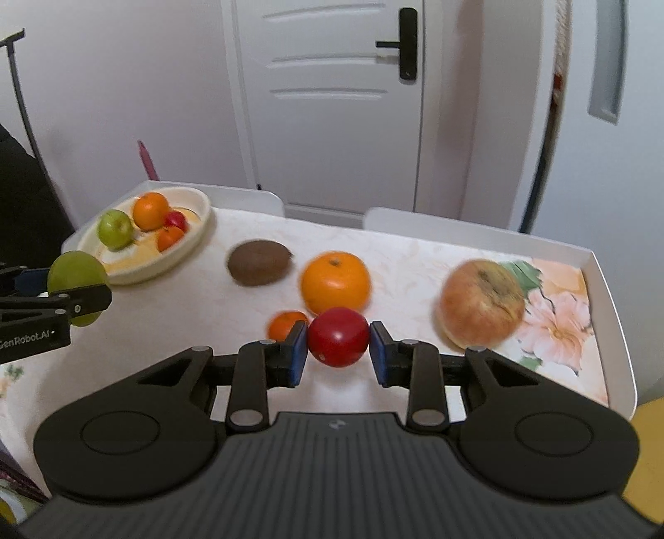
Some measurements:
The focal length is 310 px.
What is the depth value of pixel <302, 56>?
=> Around 1.034 meters.
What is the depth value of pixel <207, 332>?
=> Around 0.256 meters.
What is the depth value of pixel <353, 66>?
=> Around 1.005 meters.
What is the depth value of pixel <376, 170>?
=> Around 1.250 meters.
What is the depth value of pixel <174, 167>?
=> Around 1.031 meters.
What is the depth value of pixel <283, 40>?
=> Around 1.009 meters.
